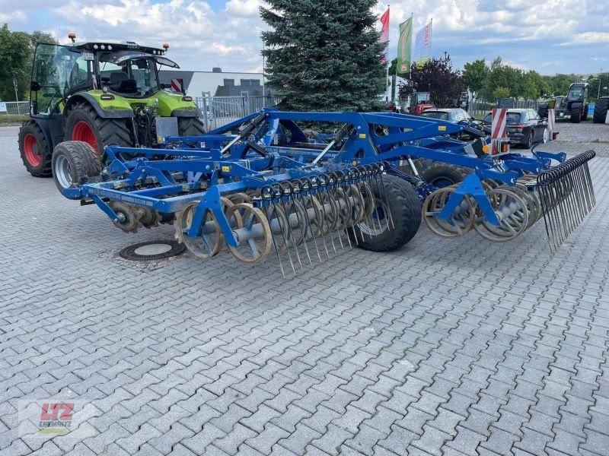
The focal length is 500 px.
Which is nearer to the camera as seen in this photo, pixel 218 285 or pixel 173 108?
pixel 218 285

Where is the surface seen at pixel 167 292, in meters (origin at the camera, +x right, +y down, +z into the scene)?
(-1.30, 0.61, 4.74)

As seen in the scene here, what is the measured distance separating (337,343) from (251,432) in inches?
45.2

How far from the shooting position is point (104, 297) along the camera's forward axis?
462cm

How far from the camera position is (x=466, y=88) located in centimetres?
3312

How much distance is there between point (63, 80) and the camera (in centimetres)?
980

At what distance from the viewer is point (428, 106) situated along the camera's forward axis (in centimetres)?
2178

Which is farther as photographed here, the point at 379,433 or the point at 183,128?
the point at 183,128

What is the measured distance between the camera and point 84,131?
30.9ft

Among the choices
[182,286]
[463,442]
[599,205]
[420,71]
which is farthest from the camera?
[420,71]

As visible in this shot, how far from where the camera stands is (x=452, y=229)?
5.52 meters

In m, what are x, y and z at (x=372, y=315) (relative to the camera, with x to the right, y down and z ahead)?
(0.57, 0.74, 4.24)

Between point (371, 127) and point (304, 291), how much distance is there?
2536mm

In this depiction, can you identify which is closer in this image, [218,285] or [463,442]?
[463,442]

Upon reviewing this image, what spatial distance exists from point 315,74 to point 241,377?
11431 millimetres

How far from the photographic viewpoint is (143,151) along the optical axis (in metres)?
6.52

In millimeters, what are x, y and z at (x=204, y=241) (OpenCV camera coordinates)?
(-965, 128, 4852)

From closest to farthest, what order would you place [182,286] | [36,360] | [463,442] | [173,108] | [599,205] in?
[463,442]
[36,360]
[182,286]
[599,205]
[173,108]

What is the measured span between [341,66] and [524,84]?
4019 cm

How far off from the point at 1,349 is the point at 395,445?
114 inches

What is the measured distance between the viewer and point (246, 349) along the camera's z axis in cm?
369

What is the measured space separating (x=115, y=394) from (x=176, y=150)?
3638mm

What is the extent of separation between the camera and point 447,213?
5.40m
